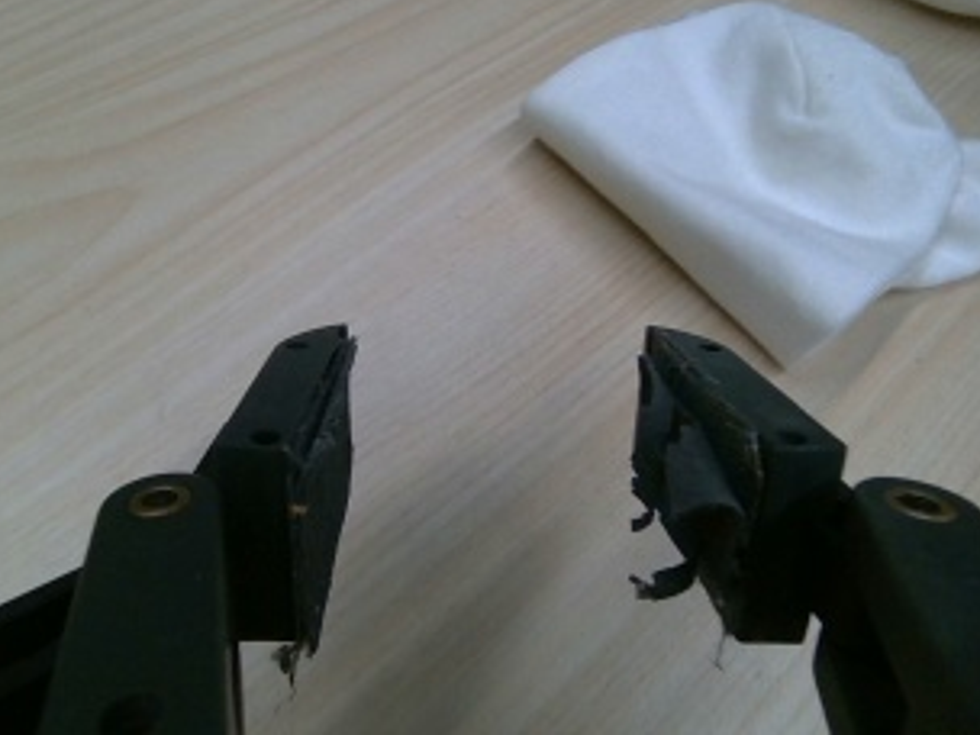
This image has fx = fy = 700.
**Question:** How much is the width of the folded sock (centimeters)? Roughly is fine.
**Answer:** About 9 cm

